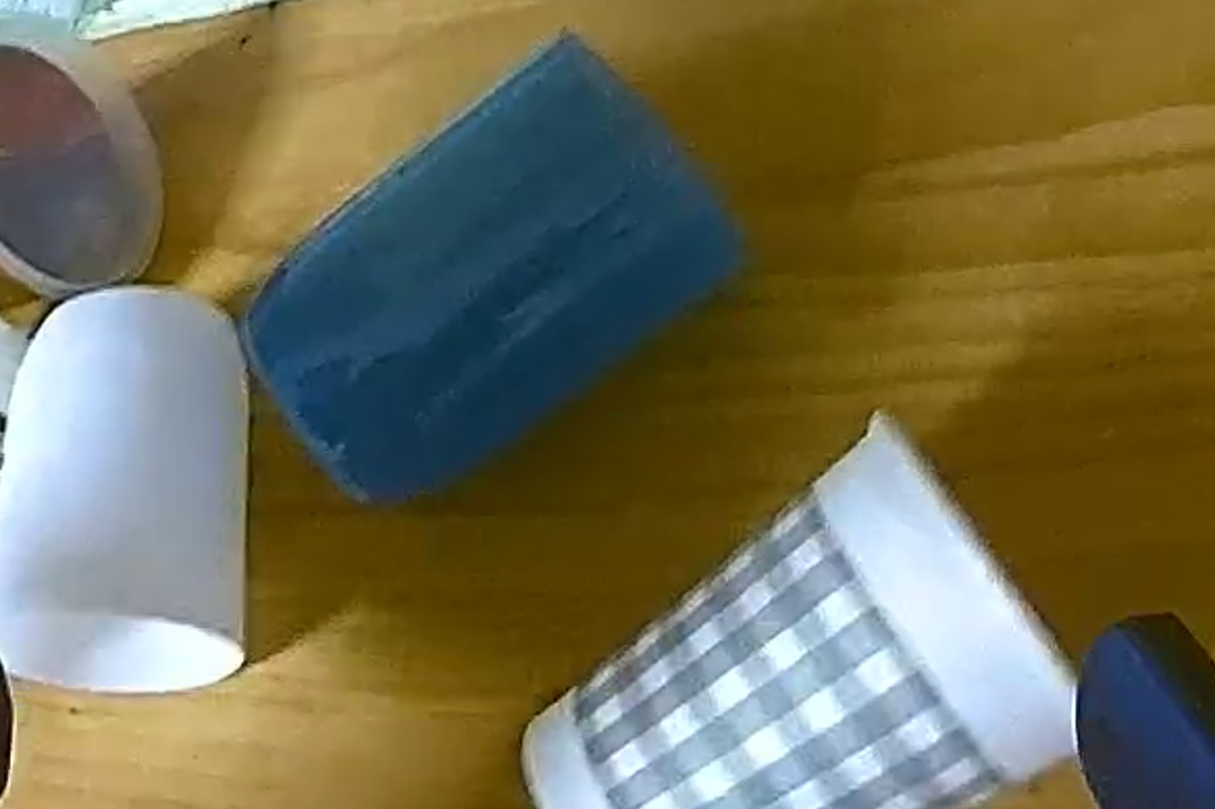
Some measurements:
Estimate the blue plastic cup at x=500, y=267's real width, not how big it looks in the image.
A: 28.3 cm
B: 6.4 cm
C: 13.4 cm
B
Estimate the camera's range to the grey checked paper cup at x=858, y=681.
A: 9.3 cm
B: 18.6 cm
B
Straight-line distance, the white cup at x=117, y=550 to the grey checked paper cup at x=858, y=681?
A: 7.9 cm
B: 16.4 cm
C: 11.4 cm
B
